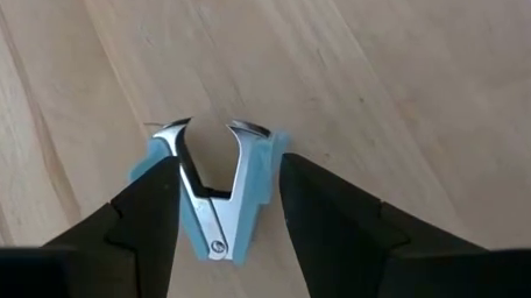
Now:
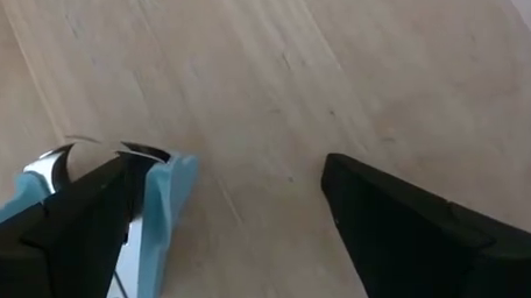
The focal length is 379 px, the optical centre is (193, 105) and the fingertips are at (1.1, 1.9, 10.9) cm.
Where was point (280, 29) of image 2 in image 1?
[314, 29]
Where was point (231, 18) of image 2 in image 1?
[273, 22]
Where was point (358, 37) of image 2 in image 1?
[383, 33]
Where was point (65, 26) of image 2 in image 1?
[141, 37]
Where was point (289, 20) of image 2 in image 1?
[322, 21]
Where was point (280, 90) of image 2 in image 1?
[315, 81]
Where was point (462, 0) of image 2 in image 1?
out of view
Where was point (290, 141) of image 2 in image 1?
[326, 124]
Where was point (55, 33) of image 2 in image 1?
[133, 42]
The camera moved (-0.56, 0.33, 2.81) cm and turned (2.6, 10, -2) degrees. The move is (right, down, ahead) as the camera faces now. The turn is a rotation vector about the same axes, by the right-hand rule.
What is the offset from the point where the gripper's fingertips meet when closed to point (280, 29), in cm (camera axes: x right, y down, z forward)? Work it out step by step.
Same point in image 1: (314, 29)
Lens distortion: small
Corrected for the turn = (314, 29) rotated by (-2.6, -10, 2) degrees = (246, 52)
Disparity in x = 246 - 280 = -34 px
Pixels from centre = 246 - 193 = 53 px
Depth = (focal length · move right - pixels from centre · move ahead) / disparity = (379 · (-0.56) - 53 · 2.81) / (-34) = (-212.24 - 148.93) / (-34) = -361.17 / (-34) = 10.6 cm
Right of the camera = (x - centre x) · depth / focal length = (280 - 193) · 10.6 / 379 = 2.4 cm
Down from the camera = (y - centre y) · depth / focal length = (29 - 105) · 10.6 / 379 = -2.1 cm
From the fingertips = (right, down, depth) - fingertips = (2.4, -2.1, 10.6) - (1.1, 1.9, 10.9) = (1.3, -4.0, -0.3) cm
Between the fingers? no
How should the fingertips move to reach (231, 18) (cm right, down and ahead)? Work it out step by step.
Same point in image 1: (273, 22)
Lens distortion: small
Corrected for the turn = (273, 22) rotated by (-2.6, -10, 2) degrees = (208, 43)
Disparity in y = 43 - 18 = 25 px
Pixels from centre = 43 - 105 = -62 px
Depth = (focal length · move down - pixels from centre · move ahead) / disparity = (379 · 0.33 - (-62) · 2.81) / 25 = (125.07 - (-174.22)) / 25 = 299.29 / 25 = 12.0 cm
Right of the camera = (x - centre x) · depth / focal length = (231 - 193) · 12.0 / 379 = 1.2 cm
Down from the camera = (y - centre y) · depth / focal length = (18 - 105) · 12.0 / 379 = -2.8 cm
From the fingertips = (right, down, depth) - fingertips = (1.2, -2.8, 12.0) - (1.1, 1.9, 10.9) = (0.1, -4.7, 1.1) cm
Between the fingers? no
